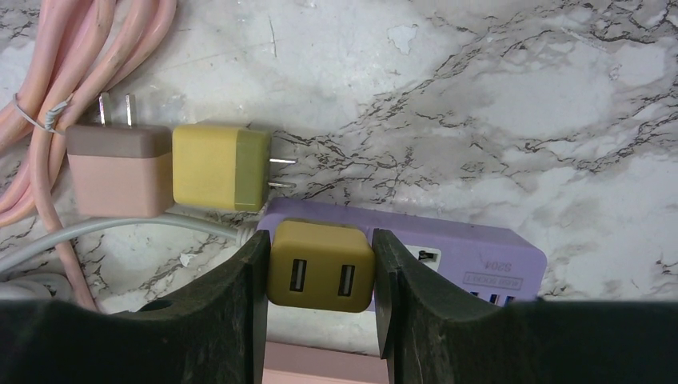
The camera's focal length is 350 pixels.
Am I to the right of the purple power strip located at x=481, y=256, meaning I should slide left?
Nope
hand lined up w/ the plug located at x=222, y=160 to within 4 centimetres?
Nope
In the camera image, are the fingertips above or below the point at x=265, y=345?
Above
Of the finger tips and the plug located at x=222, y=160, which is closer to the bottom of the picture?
The finger tips
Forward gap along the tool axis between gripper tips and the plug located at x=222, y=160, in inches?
Around 1.5 inches
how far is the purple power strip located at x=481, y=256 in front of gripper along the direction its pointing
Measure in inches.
Around 0.4 inches
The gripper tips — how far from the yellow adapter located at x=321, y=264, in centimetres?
Around 3.1 centimetres
